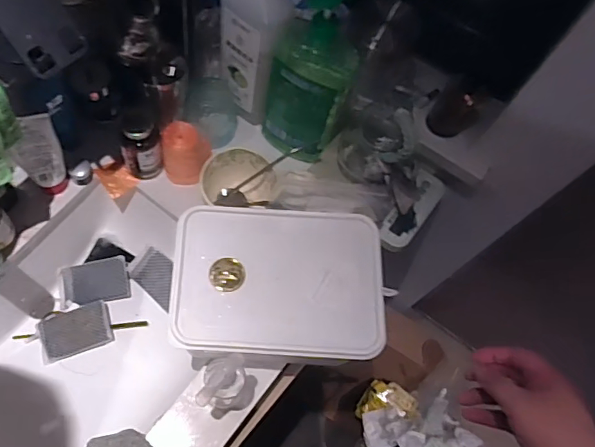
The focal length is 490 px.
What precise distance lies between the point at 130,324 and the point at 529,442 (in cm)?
58.4

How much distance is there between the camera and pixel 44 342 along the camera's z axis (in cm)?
75.8

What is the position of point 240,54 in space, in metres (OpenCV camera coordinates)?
(-0.086, -0.242, 0.735)

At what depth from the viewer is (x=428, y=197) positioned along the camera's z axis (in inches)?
32.18

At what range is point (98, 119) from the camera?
78.6cm

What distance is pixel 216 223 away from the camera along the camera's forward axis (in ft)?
2.041

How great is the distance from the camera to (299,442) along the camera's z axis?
4.378 feet

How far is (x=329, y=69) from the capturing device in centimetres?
68.5

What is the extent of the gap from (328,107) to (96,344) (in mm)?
509

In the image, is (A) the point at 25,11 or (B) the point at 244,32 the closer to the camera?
(A) the point at 25,11

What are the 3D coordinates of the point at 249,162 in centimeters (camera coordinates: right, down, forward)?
(-7.5, -9.1, 75.6)

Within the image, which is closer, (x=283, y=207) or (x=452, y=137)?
(x=283, y=207)

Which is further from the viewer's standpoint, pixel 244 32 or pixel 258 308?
pixel 244 32

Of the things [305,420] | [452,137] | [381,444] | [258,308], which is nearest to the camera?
[258,308]

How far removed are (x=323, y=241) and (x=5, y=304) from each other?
0.542 m

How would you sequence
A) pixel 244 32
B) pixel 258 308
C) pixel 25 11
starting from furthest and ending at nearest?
pixel 244 32
pixel 258 308
pixel 25 11

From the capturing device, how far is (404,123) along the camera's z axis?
67.5 centimetres

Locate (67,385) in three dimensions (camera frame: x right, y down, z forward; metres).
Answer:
(-0.374, 0.263, 0.740)

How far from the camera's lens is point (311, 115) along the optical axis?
0.728 meters

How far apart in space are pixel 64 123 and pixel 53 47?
0.298 metres

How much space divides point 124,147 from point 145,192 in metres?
0.085

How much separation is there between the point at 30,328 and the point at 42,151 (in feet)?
1.029

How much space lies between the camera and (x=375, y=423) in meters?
1.151
